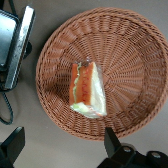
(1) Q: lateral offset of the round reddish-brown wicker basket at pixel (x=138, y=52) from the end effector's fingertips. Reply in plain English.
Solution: It comes to 15.8 centimetres right.
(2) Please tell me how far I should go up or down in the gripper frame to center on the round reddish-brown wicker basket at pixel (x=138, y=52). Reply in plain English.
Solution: Around 10.4 centimetres up, I think.
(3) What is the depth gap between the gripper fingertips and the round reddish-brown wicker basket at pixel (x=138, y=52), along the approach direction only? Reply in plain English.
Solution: 16.9 centimetres or so.
